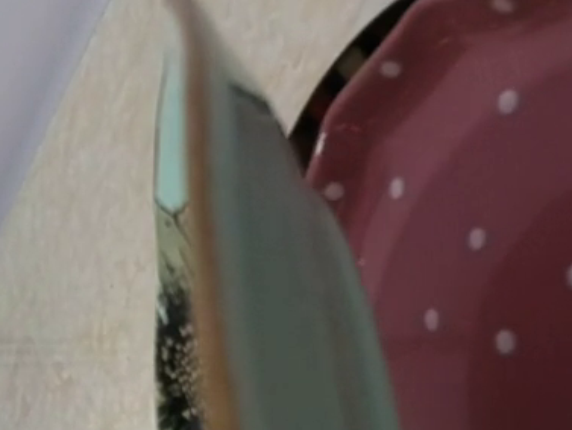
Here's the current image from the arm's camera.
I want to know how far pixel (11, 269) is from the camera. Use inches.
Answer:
29.2 in
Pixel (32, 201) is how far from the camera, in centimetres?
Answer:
69.2 cm
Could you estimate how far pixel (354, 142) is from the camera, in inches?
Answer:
9.7 in
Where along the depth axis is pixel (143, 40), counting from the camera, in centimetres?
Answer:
50.5 cm
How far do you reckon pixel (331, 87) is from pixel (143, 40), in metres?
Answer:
0.278 m
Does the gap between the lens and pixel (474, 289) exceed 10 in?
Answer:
no
